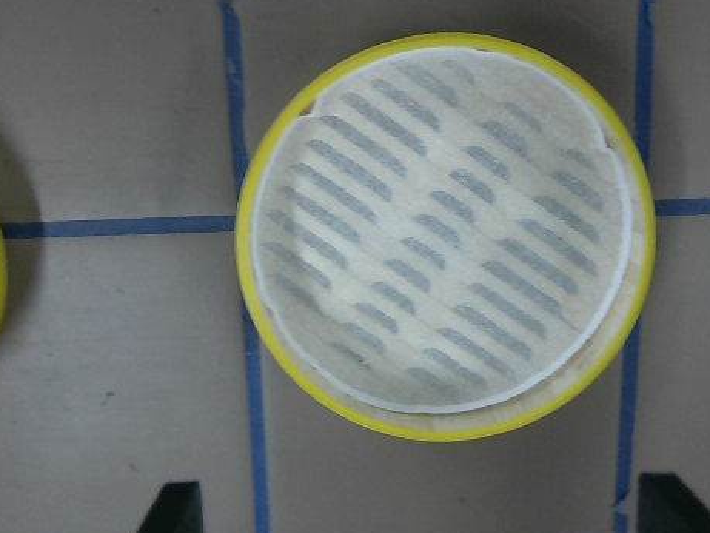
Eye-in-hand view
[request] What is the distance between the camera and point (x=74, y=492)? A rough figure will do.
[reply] Point (x=74, y=492) has a depth from the camera of 49cm.
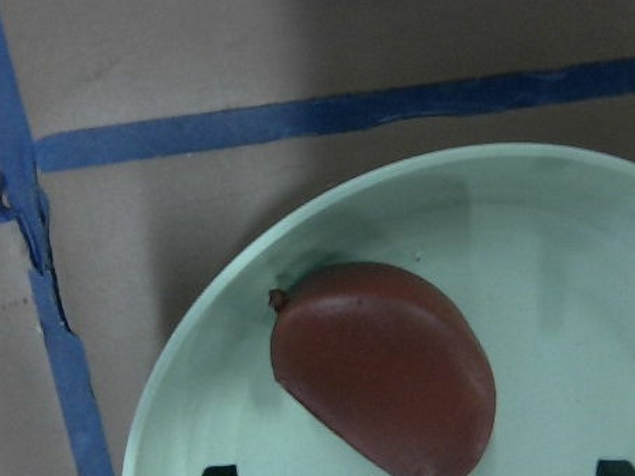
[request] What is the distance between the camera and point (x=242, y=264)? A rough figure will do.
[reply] Point (x=242, y=264) has a depth from the camera of 16cm.
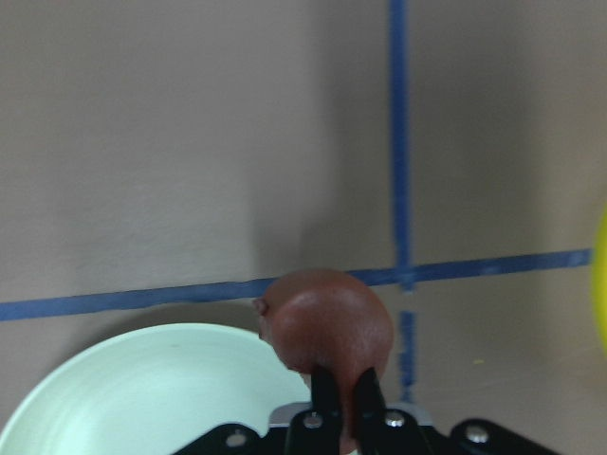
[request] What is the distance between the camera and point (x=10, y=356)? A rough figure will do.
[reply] Point (x=10, y=356) has a depth from the camera of 25cm.
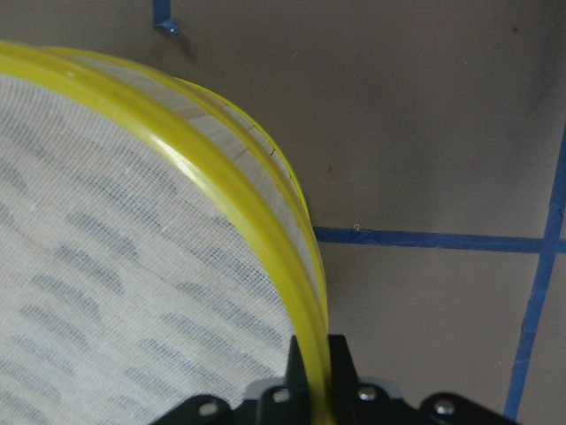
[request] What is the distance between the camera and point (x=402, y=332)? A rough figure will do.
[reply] Point (x=402, y=332) has a depth from the camera of 28cm.
